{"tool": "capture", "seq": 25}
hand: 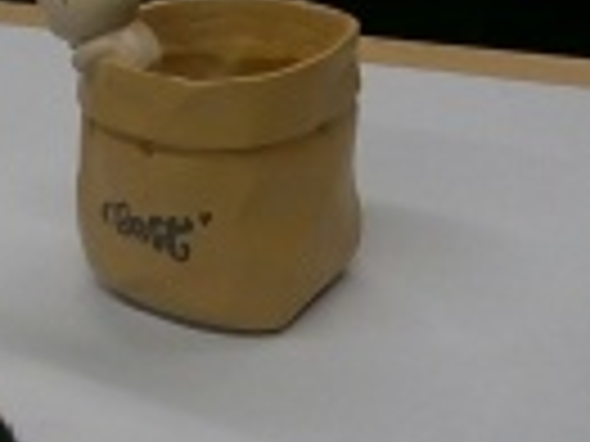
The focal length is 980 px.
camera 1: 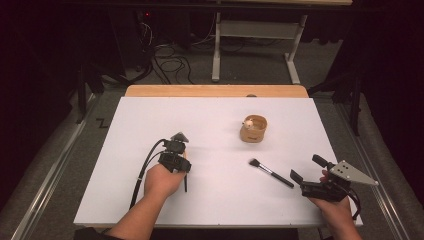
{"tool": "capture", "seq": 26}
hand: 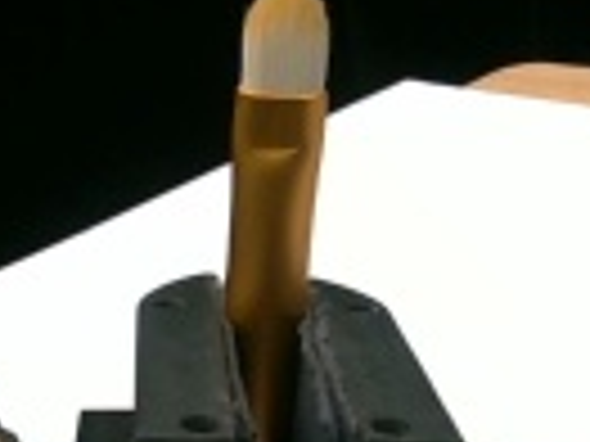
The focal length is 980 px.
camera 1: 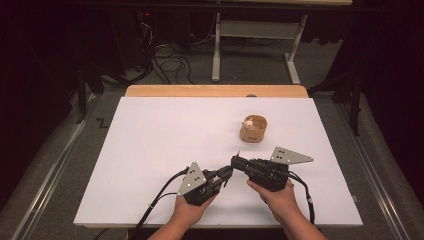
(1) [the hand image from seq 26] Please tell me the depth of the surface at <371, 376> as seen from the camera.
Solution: Around 0.086 metres.
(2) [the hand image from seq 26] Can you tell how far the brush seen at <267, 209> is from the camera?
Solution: Around 0.098 metres.
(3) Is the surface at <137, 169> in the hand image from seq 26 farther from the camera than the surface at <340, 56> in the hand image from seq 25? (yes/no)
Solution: Yes.
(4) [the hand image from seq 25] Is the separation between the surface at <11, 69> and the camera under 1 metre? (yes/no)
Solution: Yes.
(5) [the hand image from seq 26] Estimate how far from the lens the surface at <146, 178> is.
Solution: Around 1.373 metres.
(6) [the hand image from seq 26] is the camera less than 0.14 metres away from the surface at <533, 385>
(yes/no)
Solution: No.
